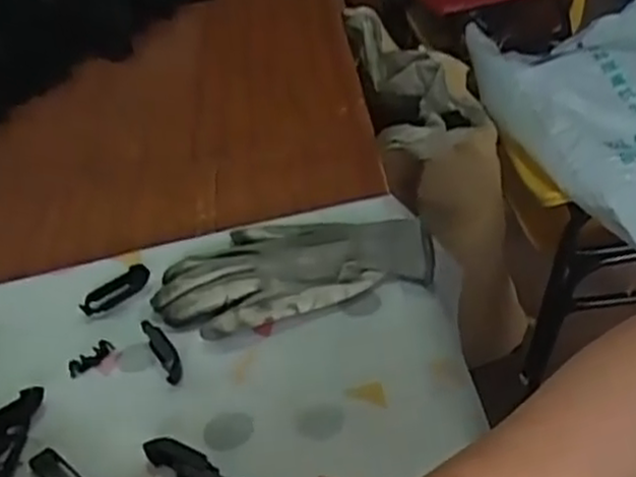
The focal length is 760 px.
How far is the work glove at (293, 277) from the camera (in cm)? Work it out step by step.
Edge pixels: (152, 303), (427, 234)
Actual span: about 22.6 cm
Span in pixels = sqrt((427 - 152)^2 + (303 - 234)^2) = 284 px
Distance from the camera = focal length * actual span / span in pixels = 760 * 22.6 / 284 = 60.5 cm
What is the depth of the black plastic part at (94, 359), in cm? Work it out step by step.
Edge pixels: (69, 375), (114, 346)
Actual span: about 3.9 cm
Span in pixels = sqrt((114 - 69)^2 + (375 - 346)^2) = 54 px
Distance from the camera = focal length * actual span / span in pixels = 760 * 3.9 / 54 = 54.9 cm
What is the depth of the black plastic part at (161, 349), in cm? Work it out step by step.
Edge pixels: (143, 320), (177, 384)
Actual span: about 5.2 cm
Span in pixels = sqrt((177 - 143)^2 + (384 - 320)^2) = 72 px
Distance from the camera = focal length * actual span / span in pixels = 760 * 5.2 / 72 = 54.9 cm
